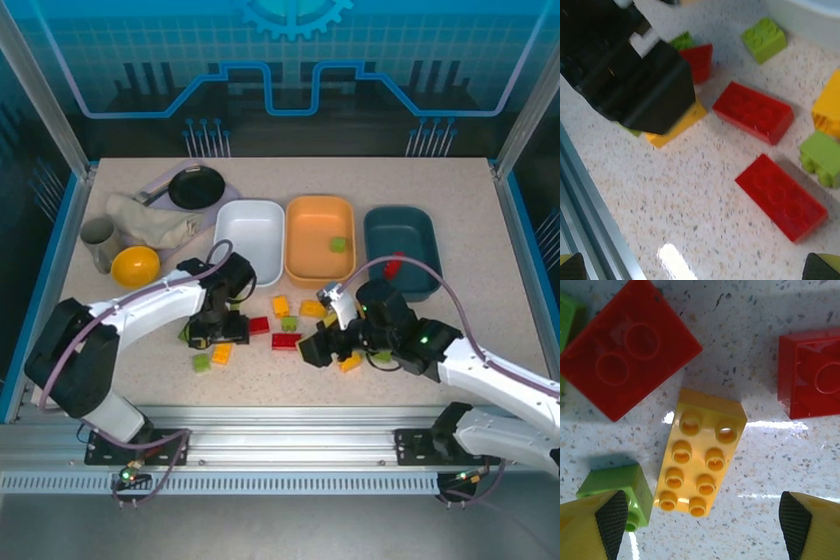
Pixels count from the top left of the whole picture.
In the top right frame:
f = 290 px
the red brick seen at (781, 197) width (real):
3 cm
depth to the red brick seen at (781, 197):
21 cm
